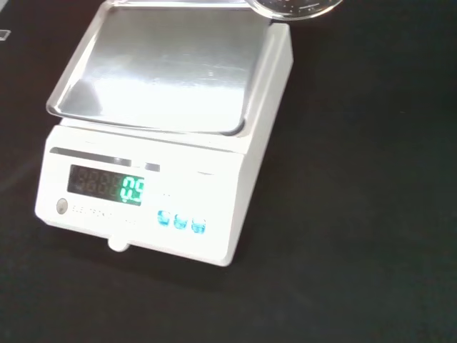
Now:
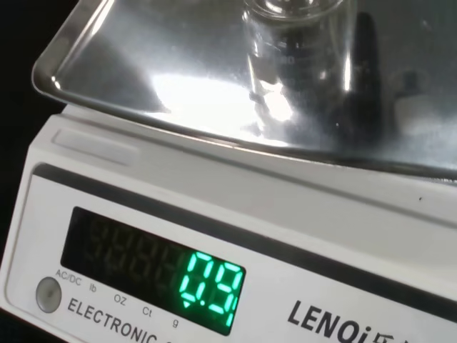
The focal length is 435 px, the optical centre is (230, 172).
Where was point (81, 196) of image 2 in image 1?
[73, 159]
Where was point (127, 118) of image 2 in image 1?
[91, 121]
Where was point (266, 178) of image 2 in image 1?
[153, 141]
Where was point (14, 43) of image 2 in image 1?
[22, 90]
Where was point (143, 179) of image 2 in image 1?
[100, 148]
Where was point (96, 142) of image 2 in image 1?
[78, 135]
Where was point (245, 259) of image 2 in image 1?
[145, 175]
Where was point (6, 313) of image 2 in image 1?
[39, 224]
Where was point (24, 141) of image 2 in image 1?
[36, 144]
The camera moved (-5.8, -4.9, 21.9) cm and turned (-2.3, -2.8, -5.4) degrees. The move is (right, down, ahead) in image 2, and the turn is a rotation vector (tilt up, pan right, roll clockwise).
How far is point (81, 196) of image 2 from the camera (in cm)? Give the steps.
Match in image 1: (73, 159)
Lens distortion: small
Corrected for the turn = (73, 159) rotated by (2.3, 2.8, 5.4) degrees = (99, 128)
Disparity in y = 128 - 196 = -68 px
Pixels from centre = 128 - 172 = -44 px
Depth = (focal length · move down - pixels from centre · move ahead) / disparity = (435 · (-4.9) - (-44) · 21.9) / (-68) = (-2131.5 - (-963.6)) / (-68) = -1167.9 / (-68) = 17.2 cm
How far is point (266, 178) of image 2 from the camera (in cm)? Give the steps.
Match in image 1: (153, 141)
Lens distortion: small
Corrected for the turn = (153, 141) rotated by (2.3, 2.8, 5.4) degrees = (179, 118)
Disparity in x = 179 - 266 = -87 px
Pixels from centre = 179 - 230 = -51 px
Depth = (focal length · move right - pixels from centre · move ahead) / disparity = (435 · (-5.8) - (-51) · 21.9) / (-87) = (-2523 - (-1116.9)) / (-87) = -1406.1 / (-87) = 16.2 cm
